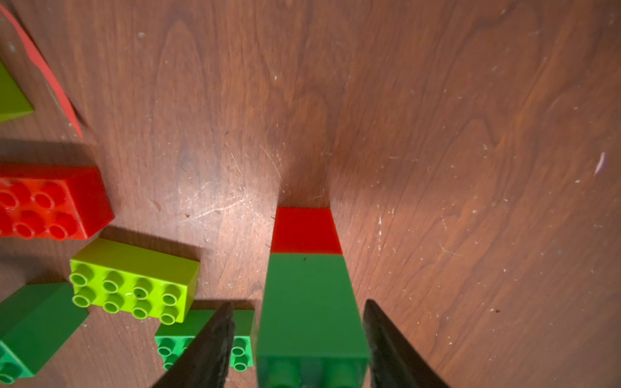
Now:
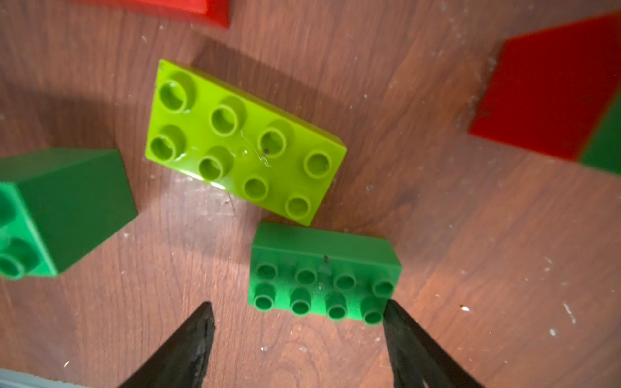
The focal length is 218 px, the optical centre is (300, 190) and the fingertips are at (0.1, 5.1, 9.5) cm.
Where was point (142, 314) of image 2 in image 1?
[109, 370]
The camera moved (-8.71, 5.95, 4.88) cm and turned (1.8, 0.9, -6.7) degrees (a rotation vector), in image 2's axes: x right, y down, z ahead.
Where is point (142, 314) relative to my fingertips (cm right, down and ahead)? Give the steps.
Match in image 1: (109, 370)
Lens distortion: small
Corrected for the turn = (109, 370) rotated by (-1.8, -0.9, 6.7) degrees = (77, 360)
Shift in x = 77 − 142 = -65 px
Pixels from centre = 77 − 300 = -223 px
Depth = (focal length × move right − pixels from centre × move ahead) ÷ shift = (218 × (-8.71) − (-223) × 4.88) ÷ (-65) = (-1898.78 − (-1088.24)) ÷ (-65) = -810.54 ÷ (-65) = 12.5 cm
Right of the camera ≈ -9.1 cm
Down from the camera ≈ 6.7 cm
From the fingertips = (right, down, depth) − fingertips = (-9.1, 6.7, 12.5) − (0.1, 5.1, 9.5) = (-9.2, 1.6, 3.0) cm
Between the fingers? no
